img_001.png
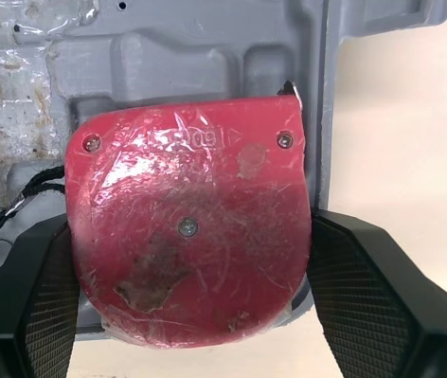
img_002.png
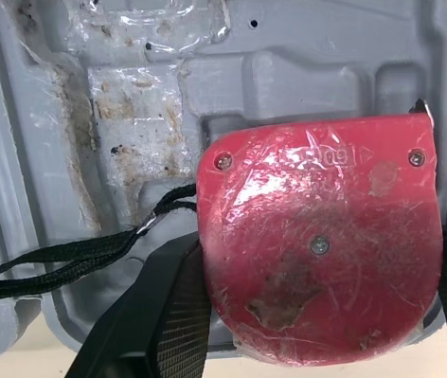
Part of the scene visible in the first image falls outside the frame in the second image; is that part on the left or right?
right
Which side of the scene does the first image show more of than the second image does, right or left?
right
